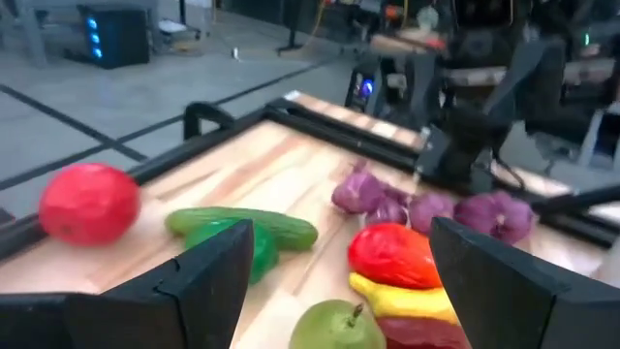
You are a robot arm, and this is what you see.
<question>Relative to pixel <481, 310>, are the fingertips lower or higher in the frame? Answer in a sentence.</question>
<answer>In the frame, the fingertips appear higher than pixel <481, 310>.</answer>
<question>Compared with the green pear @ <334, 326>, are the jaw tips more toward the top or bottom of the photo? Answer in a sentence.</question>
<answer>The jaw tips are closer to the top edge than the green pear @ <334, 326>.</answer>
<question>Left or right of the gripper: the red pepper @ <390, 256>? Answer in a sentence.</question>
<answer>In this image, the red pepper @ <390, 256> sits on the gripper's right.</answer>
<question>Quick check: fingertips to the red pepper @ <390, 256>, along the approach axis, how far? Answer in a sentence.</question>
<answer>The red pepper @ <390, 256> lies ahead of the gripper tips, along the gripper axis, by 17.2 cm.</answer>
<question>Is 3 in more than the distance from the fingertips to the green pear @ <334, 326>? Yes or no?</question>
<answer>no</answer>
